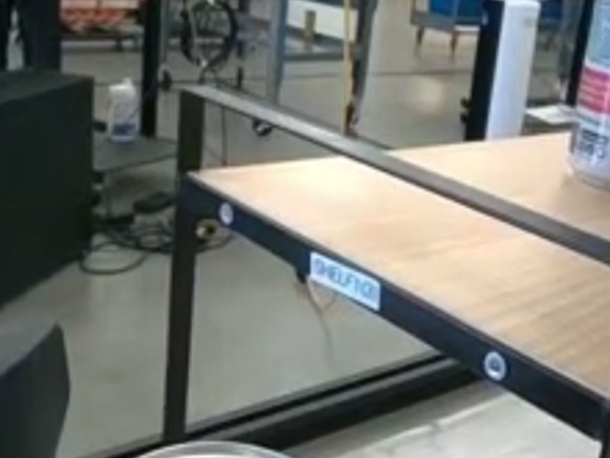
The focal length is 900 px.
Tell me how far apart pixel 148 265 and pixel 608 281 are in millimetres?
2661

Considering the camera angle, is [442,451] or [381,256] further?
[442,451]

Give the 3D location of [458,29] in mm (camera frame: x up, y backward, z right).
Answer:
(1262, -5628, 971)

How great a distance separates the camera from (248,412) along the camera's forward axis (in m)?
0.446

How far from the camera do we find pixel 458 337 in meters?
0.243

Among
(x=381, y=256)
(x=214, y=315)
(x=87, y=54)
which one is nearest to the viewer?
(x=381, y=256)

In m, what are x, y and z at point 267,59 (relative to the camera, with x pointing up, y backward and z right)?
(0.911, -4.822, -0.200)

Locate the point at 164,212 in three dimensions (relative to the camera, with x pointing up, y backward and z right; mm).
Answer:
(64, -3361, -520)

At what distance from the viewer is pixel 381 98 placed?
500.3cm

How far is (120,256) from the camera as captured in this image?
2.938 m

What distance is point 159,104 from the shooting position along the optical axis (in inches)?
146.81

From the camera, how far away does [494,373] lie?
234 millimetres

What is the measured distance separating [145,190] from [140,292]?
2.958 ft

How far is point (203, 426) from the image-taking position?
1.385ft

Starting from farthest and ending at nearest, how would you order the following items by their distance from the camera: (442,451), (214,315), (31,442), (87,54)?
(87,54) > (214,315) > (442,451) > (31,442)

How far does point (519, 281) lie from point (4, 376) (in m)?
0.206

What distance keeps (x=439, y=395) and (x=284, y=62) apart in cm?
436.1

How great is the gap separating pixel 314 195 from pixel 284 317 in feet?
7.277

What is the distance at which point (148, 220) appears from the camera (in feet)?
10.717

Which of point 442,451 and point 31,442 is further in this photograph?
point 442,451

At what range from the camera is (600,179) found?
0.391m

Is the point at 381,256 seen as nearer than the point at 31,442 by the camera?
No

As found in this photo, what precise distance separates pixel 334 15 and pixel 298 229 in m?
4.934
